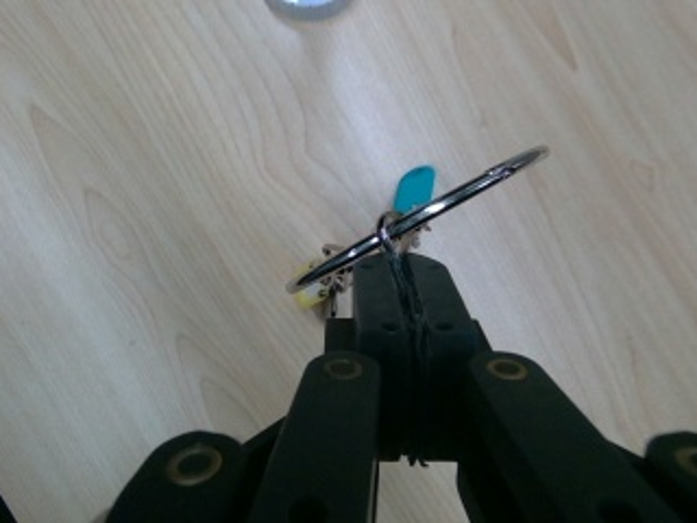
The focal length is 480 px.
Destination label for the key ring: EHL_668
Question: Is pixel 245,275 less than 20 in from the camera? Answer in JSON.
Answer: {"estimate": true}

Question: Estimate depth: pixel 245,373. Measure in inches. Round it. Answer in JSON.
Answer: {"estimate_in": 11}

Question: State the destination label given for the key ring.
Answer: EHL_668

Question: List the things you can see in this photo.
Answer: A black gripper, a metal ring, some keys with teal and yellow parts, a wood-grain surface and part of a shiny rounded object at the top edge.

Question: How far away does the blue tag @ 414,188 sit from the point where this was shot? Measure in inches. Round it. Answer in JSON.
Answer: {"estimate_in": 11}

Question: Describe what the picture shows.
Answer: A black gripper holds a shiny metal ring with keys hanging from it above a light wood-grain surface.

